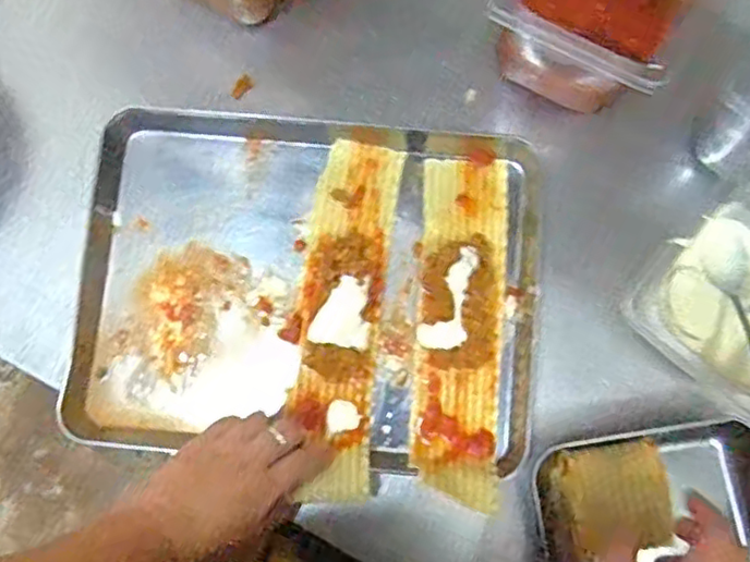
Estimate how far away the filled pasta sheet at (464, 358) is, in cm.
61.3
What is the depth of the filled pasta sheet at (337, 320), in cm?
60.9
